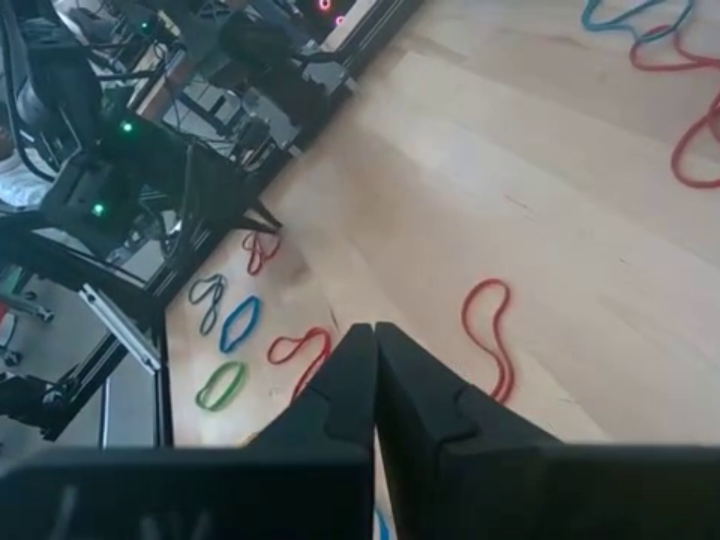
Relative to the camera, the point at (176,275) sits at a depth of 0.675 m.
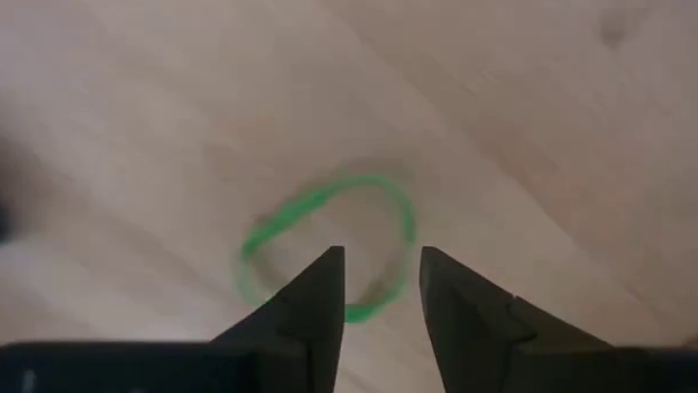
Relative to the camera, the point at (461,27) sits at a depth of 0.108 m.
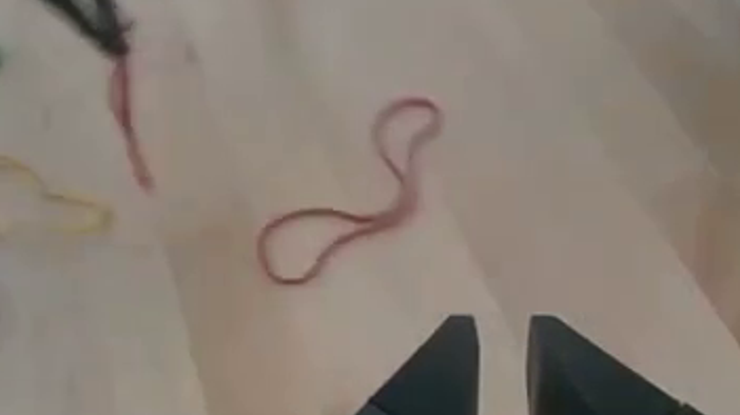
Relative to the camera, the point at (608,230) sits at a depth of 0.338 m.
